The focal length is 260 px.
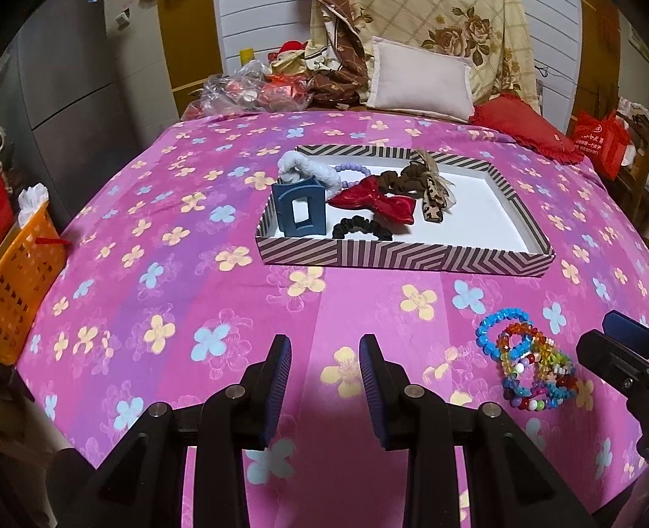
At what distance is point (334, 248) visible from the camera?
0.239 metres

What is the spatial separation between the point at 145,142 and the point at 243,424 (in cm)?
185.4

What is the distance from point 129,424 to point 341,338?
0.689 ft

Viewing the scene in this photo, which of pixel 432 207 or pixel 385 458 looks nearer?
pixel 385 458

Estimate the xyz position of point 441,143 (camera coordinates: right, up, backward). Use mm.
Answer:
(239, 250, -463)

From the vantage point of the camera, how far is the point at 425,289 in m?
0.237

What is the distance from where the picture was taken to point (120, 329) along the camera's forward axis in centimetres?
21.6

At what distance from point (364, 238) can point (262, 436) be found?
24.4 cm

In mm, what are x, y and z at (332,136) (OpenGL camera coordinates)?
(17, 275, -518)

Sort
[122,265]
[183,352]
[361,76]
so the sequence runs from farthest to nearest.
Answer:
[361,76], [122,265], [183,352]

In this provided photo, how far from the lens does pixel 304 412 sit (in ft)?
0.551

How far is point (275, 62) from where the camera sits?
2.675 ft

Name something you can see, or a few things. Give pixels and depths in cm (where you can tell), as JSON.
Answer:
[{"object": "orange basket", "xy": [15, 282]}, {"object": "red bow", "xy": [377, 201], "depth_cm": 27.4}, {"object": "bracelets", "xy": [526, 359]}, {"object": "purple bead bracelet", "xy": [356, 172]}, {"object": "striped tray", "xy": [407, 255], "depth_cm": 23.4}]

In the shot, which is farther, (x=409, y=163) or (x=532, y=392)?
(x=409, y=163)

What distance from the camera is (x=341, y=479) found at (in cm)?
13.2

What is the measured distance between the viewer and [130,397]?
16.7cm

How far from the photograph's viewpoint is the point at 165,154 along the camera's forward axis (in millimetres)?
538

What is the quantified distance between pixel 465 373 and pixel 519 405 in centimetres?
5.9
